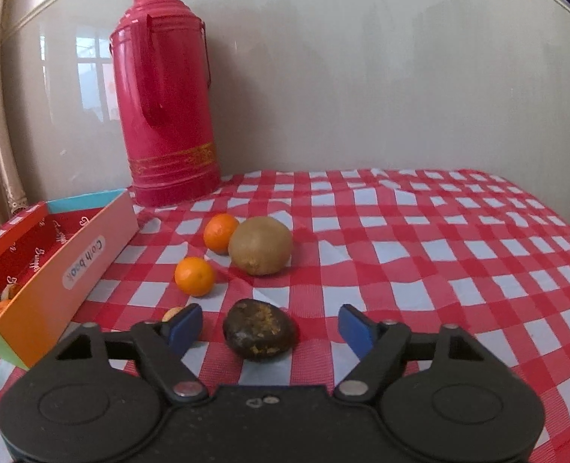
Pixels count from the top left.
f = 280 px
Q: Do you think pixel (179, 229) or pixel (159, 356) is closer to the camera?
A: pixel (159, 356)
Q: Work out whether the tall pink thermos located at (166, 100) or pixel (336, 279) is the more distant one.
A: the tall pink thermos located at (166, 100)
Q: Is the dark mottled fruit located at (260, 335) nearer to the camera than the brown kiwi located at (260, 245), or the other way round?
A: the dark mottled fruit
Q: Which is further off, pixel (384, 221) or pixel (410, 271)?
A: pixel (384, 221)
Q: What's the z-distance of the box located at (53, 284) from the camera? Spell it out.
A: six inches
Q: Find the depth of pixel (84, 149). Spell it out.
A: nineteen inches
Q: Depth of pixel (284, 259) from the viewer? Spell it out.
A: nine inches
